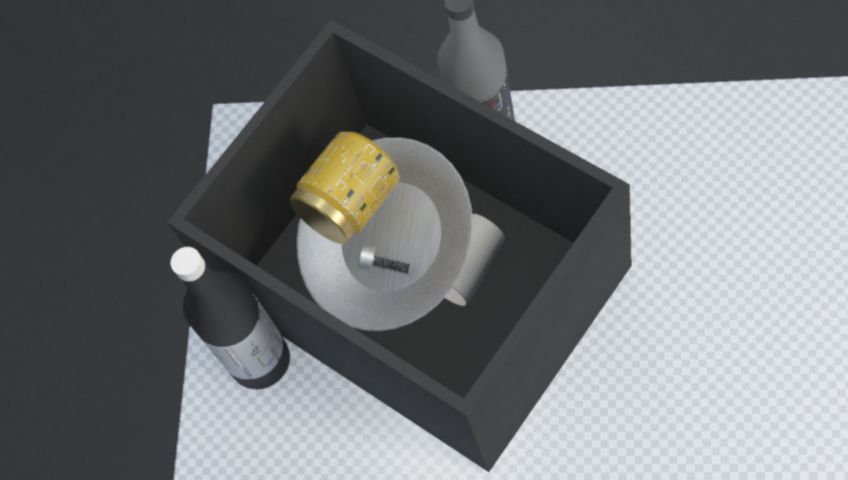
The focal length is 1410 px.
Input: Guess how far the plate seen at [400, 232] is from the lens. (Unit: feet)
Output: It's about 5.3 feet away.
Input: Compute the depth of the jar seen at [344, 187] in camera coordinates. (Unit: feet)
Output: About 5.0 feet from the camera.
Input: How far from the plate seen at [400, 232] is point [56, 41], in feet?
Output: approx 4.7 feet
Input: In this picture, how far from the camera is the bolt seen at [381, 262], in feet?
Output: About 5.2 feet.
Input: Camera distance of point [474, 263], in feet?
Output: 5.4 feet.
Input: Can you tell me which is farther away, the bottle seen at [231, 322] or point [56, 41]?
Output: Point [56, 41] sits farther back.
